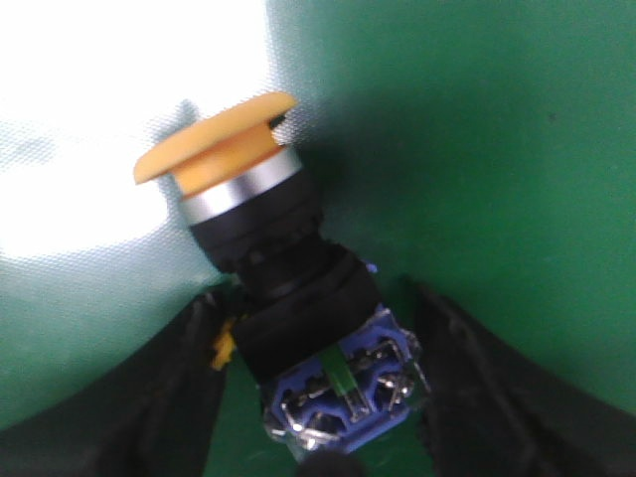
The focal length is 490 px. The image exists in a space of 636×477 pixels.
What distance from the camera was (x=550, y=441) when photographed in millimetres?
67

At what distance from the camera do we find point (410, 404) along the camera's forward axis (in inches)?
4.51

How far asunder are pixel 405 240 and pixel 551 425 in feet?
0.207

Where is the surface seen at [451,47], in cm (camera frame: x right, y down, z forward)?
(3.3, -4.2, 12.2)

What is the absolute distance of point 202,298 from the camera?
4.33 inches

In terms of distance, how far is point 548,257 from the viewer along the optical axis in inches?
5.09

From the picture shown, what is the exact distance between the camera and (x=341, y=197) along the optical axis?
0.123 meters

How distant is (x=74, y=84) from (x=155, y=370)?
2.93 inches

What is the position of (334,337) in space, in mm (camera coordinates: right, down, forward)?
(3, 25, 102)

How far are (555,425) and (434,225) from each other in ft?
0.211

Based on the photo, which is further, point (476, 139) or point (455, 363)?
point (476, 139)

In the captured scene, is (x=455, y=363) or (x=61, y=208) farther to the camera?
(x=61, y=208)

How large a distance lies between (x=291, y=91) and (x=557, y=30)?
0.070 meters

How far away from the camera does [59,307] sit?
12.6 cm

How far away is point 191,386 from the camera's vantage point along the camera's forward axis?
90mm

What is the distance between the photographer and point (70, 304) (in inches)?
4.96

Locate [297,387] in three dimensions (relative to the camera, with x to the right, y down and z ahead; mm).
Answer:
(-5, 36, 104)

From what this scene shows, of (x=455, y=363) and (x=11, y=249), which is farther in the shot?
(x=11, y=249)

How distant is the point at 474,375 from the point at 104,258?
9.3cm

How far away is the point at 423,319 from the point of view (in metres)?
0.114

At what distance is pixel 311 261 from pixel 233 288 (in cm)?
2.9
